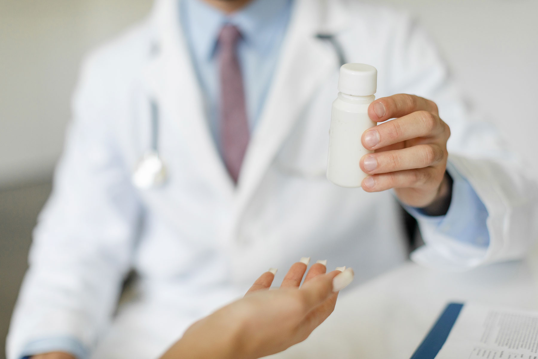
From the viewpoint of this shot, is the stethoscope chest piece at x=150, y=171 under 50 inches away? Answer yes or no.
yes
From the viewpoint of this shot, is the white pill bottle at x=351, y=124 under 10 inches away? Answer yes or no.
no
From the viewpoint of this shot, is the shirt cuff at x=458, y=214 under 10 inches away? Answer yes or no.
no
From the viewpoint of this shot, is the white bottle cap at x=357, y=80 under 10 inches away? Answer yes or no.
no
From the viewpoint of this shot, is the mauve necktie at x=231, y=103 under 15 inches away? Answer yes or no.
no
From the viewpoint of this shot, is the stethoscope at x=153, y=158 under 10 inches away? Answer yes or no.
no
